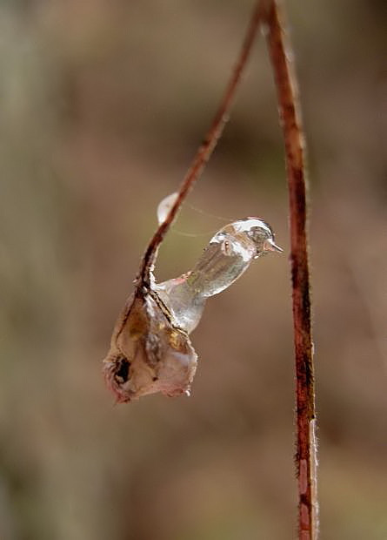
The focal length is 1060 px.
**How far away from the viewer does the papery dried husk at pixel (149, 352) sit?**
4 in

